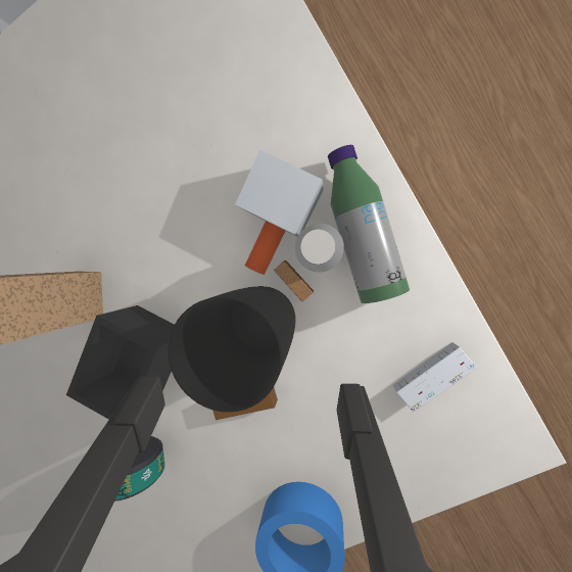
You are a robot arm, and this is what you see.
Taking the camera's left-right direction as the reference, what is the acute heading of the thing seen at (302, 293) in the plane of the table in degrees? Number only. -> 47
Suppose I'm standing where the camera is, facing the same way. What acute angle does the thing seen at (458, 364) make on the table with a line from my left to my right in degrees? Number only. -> 41
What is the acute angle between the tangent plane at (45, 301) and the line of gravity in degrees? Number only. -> 0
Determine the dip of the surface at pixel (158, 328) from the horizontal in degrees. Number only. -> 90
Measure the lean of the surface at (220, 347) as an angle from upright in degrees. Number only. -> 2
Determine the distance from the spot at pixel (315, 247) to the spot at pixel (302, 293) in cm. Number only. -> 10.4
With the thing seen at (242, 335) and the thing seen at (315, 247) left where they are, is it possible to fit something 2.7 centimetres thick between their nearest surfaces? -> Yes.
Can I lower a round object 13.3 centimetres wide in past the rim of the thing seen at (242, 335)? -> No.
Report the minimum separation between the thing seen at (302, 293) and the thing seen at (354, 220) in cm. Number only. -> 4.9
